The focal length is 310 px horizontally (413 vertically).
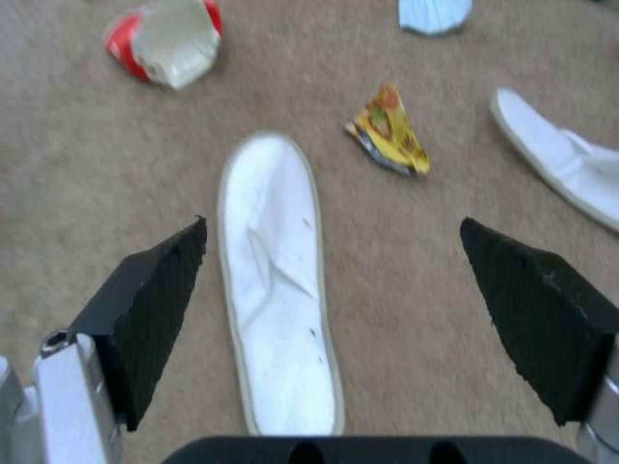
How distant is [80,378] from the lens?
2.26 inches

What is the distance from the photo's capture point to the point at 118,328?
67 mm

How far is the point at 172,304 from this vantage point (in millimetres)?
92

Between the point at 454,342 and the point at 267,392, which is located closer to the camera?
the point at 267,392

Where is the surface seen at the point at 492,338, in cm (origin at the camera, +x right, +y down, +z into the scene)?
(19.1, 8.6, 32.8)

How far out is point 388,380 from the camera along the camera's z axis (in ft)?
0.984

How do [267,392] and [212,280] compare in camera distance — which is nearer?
[267,392]

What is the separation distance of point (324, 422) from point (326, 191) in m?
0.196

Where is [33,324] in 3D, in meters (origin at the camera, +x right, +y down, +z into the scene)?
(-0.258, 0.066, 0.286)

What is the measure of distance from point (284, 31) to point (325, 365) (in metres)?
0.392

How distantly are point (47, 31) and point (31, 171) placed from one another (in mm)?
190

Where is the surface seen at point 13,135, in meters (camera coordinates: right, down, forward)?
(-0.350, -0.083, 0.362)

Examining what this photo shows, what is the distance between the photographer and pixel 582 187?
1.298 ft

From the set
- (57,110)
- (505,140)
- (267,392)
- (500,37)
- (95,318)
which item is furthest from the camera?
(500,37)

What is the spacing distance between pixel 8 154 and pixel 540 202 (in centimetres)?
65.1

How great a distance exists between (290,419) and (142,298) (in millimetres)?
207

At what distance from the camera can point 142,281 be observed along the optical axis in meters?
0.079

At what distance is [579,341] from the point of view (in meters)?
0.074

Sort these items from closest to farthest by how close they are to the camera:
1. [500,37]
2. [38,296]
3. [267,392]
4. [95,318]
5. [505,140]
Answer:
1. [95,318]
2. [267,392]
3. [38,296]
4. [505,140]
5. [500,37]

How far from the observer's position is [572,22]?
589mm

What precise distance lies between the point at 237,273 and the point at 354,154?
195 millimetres

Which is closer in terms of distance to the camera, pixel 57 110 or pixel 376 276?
pixel 376 276

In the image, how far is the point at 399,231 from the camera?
36.6cm
